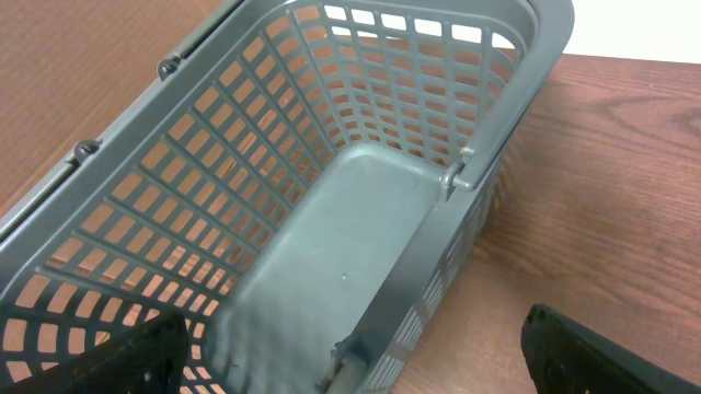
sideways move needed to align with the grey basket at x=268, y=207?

Left 4.3 inches.

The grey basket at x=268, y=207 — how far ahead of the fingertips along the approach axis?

13.4 inches.

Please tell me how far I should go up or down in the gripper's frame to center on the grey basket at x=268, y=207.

Down 5.6 inches.

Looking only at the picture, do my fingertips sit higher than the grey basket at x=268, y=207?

No.

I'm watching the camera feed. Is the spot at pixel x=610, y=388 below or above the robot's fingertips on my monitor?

Below.

